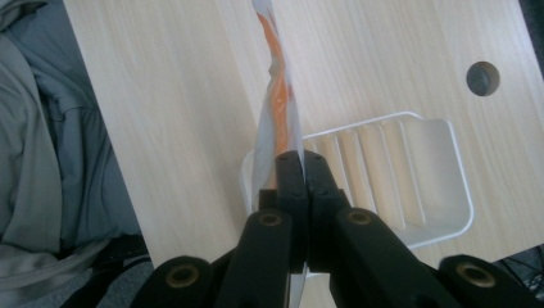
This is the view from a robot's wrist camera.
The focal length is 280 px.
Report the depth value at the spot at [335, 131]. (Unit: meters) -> The spot at [335, 131] sits about 0.356 m away.
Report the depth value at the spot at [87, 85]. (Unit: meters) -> The spot at [87, 85] sits about 0.422 m away.
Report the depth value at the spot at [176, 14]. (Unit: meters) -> The spot at [176, 14] sits about 0.372 m away.
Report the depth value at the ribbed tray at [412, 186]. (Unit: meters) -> The ribbed tray at [412, 186] sits about 0.334 m away.
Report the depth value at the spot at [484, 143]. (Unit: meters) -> The spot at [484, 143] sits about 0.389 m away.
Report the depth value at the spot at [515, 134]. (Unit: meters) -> The spot at [515, 134] sits about 0.391 m away.
